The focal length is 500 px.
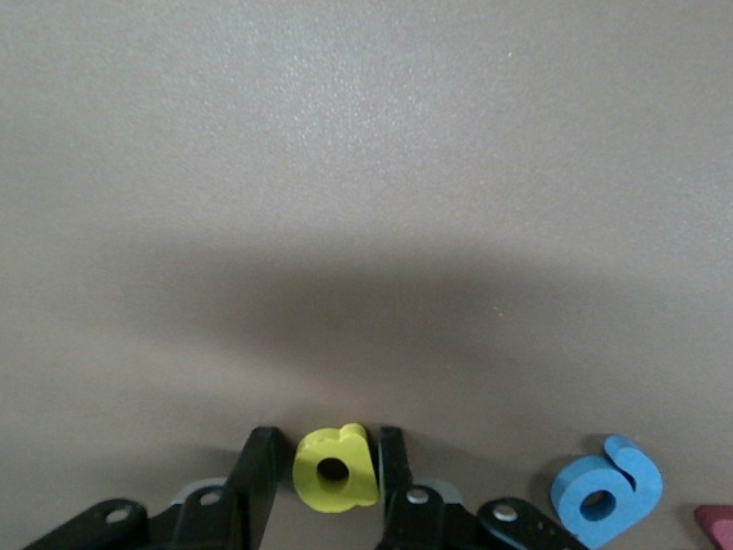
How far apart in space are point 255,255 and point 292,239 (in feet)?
0.04

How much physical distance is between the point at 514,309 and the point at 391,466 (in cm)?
5.8

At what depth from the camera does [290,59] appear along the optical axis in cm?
13.7

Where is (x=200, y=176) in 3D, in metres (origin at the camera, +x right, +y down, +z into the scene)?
(-0.048, -0.029, 0.142)

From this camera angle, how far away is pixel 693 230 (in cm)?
14.7

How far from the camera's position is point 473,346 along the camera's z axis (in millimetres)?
152

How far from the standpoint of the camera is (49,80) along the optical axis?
13.7cm

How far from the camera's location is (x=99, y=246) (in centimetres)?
14.5

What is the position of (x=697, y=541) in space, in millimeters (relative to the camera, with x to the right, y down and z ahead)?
(108, 87, 164)

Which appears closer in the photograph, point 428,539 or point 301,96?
point 428,539

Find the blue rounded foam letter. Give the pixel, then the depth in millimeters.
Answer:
(606, 491), 157 millimeters

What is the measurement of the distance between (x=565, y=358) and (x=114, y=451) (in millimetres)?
144

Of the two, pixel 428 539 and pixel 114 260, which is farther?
pixel 114 260

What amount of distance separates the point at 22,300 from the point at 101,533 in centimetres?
8.2

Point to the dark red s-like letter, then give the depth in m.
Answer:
(732, 536), 0.156 m

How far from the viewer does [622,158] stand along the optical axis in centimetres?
14.3

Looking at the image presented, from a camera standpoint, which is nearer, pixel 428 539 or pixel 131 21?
pixel 428 539

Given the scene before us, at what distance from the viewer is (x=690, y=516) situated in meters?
0.16

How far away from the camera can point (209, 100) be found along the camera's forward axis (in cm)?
13.9
